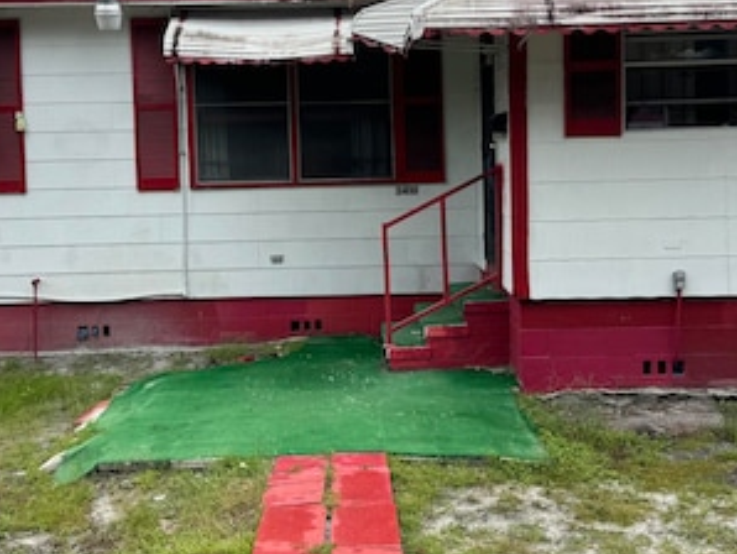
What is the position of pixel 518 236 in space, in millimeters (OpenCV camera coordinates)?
(997, -280, 6500)

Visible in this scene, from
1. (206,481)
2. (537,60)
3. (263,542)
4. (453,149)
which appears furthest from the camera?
(453,149)

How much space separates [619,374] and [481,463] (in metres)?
1.84

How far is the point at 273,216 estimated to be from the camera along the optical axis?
28.0 ft

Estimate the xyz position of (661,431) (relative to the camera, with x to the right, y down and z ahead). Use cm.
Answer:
(174, 91, 590)

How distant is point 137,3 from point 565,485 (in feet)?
17.5

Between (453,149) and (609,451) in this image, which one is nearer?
(609,451)

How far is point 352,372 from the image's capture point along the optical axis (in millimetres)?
7188

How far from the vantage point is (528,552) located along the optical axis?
13.6ft

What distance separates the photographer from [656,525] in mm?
4493

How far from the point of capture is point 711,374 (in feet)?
21.8

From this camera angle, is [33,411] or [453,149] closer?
[33,411]

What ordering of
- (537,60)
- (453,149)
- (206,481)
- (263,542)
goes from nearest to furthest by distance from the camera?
(263,542) → (206,481) → (537,60) → (453,149)

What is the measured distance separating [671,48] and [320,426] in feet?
11.2

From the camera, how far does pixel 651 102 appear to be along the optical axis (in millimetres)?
6481

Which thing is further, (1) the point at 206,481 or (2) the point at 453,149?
(2) the point at 453,149

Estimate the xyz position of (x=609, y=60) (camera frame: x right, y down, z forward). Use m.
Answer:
(1.58, -1.43, 6.31)

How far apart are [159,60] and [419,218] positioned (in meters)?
2.67

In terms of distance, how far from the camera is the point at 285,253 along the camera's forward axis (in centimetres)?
858

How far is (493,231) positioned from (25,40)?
4.35 m

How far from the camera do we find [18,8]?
8.04 meters

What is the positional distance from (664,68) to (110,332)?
5.17 metres

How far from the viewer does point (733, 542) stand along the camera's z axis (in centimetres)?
428
